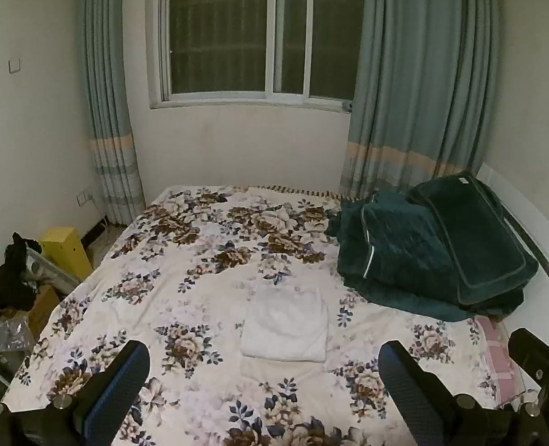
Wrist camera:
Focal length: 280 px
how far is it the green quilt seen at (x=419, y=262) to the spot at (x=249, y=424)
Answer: About 0.80 m, straight-line.
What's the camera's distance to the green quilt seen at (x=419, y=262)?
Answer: It's about 0.93 m away.
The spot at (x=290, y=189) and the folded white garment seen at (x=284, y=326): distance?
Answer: I'd say 1.02 m.
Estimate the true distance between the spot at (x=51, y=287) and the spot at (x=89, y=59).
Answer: The distance is about 1.53 m.
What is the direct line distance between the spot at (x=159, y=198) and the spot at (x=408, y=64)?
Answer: Roughly 1.65 m.
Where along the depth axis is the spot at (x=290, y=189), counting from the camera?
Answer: Its depth is about 1.67 m.
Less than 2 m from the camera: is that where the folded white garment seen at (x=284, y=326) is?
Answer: Yes
